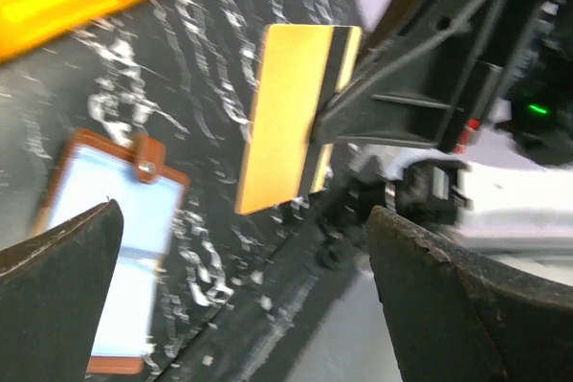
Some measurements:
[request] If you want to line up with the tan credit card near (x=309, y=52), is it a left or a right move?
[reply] right
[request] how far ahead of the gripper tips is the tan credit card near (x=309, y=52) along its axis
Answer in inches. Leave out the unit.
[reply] 2.4
